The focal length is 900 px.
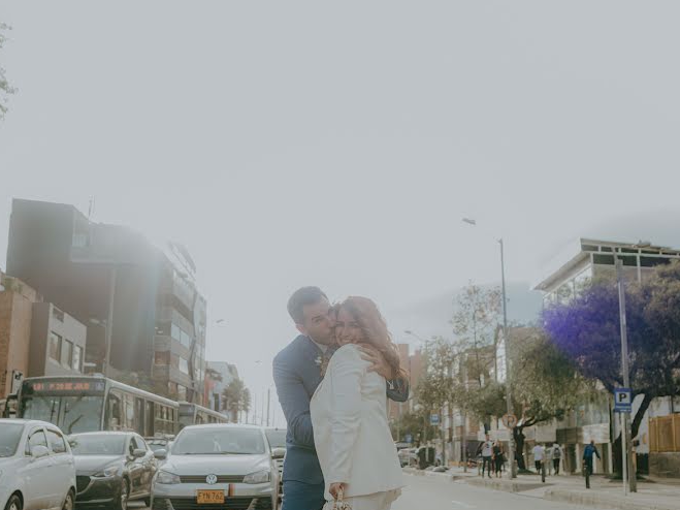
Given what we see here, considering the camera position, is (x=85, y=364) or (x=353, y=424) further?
(x=85, y=364)

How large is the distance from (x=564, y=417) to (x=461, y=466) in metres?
18.0

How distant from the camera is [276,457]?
1288 cm

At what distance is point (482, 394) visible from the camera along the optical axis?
50645 millimetres

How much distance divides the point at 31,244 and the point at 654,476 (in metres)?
51.6

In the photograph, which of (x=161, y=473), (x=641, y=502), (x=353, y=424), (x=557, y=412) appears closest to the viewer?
(x=353, y=424)

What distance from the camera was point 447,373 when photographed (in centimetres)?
5379

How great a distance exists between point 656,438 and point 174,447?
3143cm

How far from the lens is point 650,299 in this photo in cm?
3375

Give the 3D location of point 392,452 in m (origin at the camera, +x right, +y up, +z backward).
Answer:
(0.24, -0.92, -4.16)

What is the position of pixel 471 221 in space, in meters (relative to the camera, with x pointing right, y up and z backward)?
(5.95, 1.52, -40.95)

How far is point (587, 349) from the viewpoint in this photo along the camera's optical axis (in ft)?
111

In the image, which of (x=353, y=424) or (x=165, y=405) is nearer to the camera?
(x=353, y=424)

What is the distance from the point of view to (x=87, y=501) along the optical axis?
51.9 ft

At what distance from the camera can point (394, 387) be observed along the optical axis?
173 inches

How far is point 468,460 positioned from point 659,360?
109 feet

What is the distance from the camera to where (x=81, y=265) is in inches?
2819

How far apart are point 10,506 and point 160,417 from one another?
20325mm

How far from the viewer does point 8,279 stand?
50.5m

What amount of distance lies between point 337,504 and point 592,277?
3508 centimetres

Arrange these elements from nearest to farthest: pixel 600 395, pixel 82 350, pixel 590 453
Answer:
pixel 590 453 → pixel 600 395 → pixel 82 350

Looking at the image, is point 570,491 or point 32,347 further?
point 32,347

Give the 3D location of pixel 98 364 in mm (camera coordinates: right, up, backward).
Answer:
(-18941, -8617, -69843)
